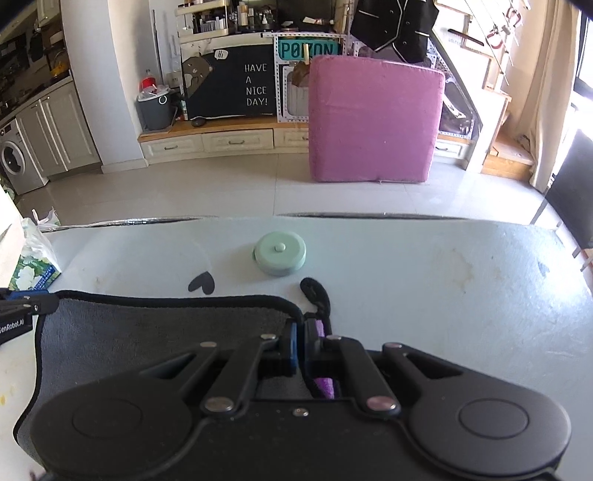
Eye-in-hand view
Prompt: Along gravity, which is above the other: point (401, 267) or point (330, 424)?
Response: point (330, 424)

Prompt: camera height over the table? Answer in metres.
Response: about 0.212 m

